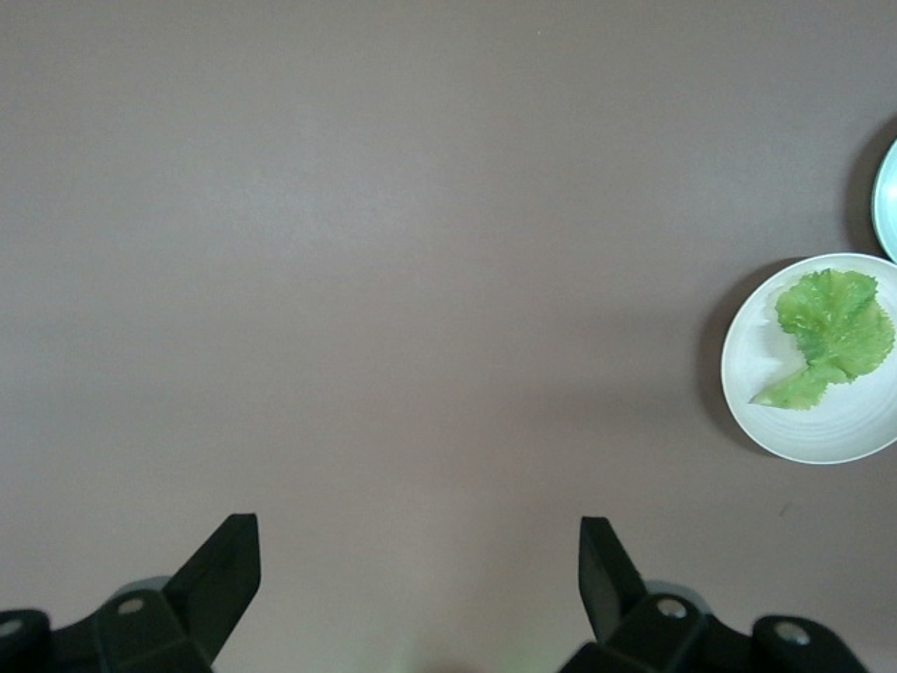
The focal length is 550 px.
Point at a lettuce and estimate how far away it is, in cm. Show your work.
Pixel: (834, 335)
Opposite edges: (818, 404), (845, 271)
Span in the image = sqrt((845 - 818)^2 + (404 - 271)^2) = 136 px
Actual span: about 14.3 cm
Depth = focal length * actual span / span in the image = 550 * 14.3 / 136 = 57.8 cm
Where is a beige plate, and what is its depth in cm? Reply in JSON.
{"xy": [785, 422], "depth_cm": 59.2}
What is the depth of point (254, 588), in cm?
14.8
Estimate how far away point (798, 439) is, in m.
0.588
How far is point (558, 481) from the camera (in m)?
0.631
